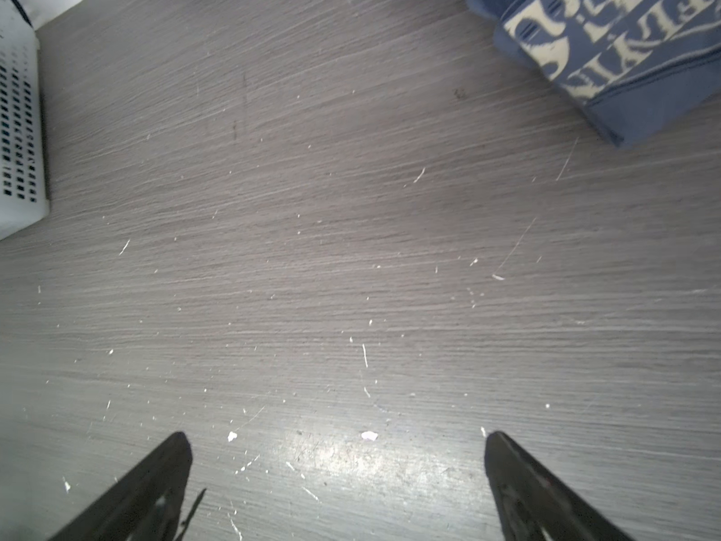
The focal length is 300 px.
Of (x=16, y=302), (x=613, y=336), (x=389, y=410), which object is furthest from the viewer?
(x=16, y=302)

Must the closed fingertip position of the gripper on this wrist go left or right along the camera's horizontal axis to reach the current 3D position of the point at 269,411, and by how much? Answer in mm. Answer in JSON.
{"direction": "left", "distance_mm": 78}

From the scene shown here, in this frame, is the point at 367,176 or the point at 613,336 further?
the point at 367,176

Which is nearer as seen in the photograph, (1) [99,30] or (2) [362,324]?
(2) [362,324]

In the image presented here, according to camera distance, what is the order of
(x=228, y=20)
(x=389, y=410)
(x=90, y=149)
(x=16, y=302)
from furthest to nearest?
(x=16, y=302)
(x=90, y=149)
(x=228, y=20)
(x=389, y=410)

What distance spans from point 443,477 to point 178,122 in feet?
1.346

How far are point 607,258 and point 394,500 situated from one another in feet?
0.694

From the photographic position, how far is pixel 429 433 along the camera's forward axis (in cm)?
22.1

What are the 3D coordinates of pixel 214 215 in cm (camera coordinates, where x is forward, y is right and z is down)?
(30.5, -15.1, -5.3)

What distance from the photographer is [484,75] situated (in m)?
0.218

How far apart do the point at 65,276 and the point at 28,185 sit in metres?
0.125

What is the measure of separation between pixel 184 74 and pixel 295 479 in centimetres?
40.7

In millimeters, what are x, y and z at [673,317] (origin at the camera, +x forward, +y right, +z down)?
(178, 173, 24)

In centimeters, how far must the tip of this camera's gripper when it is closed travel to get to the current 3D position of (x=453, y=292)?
14.9

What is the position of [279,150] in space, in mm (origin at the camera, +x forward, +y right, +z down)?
(279, -76, -104)

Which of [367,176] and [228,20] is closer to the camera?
[367,176]

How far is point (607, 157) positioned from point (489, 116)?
0.243 feet

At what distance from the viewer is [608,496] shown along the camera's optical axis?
184 millimetres

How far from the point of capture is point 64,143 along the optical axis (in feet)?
1.356

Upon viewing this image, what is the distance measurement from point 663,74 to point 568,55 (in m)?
0.044

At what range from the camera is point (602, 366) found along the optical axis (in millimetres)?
188

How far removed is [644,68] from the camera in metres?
0.163

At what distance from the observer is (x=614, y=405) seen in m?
0.185

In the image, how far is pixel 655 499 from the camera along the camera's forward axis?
177 mm

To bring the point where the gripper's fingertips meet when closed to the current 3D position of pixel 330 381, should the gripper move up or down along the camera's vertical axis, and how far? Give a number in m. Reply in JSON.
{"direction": "down", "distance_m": 0.036}

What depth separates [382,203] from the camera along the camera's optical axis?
0.241 metres

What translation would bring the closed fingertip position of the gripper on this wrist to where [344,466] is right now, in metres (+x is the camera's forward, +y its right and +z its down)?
(0.149, -0.008, 0.097)
